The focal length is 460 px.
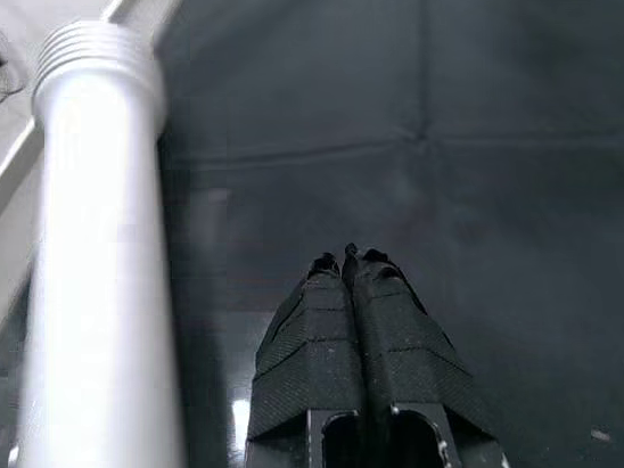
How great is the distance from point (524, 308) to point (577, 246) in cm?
2.6

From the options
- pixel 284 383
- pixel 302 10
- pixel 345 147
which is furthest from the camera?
pixel 302 10

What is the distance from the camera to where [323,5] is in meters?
0.237

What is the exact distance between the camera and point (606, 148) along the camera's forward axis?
0.150 metres

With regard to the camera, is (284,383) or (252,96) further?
(252,96)

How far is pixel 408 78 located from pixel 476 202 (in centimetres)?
7.0

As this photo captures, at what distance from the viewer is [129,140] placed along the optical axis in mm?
161

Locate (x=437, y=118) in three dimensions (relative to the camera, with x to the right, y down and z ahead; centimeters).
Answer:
(4.8, -4.4, 17.2)

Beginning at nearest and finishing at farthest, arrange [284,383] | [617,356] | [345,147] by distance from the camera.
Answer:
1. [284,383]
2. [617,356]
3. [345,147]

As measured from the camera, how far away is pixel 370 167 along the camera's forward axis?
0.166m

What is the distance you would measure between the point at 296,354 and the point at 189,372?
0.267 feet

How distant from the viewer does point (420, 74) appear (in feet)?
0.621

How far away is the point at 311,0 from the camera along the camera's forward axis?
0.243m

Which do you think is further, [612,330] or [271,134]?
[271,134]

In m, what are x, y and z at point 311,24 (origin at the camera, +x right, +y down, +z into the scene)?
(0.000, -0.108, 0.229)

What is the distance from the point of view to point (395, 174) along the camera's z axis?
0.161 meters

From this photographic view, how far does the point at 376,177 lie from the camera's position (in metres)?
0.162

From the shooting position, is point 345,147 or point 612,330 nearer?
point 612,330

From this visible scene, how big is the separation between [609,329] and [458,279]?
0.039 meters

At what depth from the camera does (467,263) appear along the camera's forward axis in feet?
0.447

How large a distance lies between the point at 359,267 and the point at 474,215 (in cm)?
7.0

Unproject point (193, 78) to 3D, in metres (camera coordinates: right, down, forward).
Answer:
(-0.060, -0.079, 0.226)
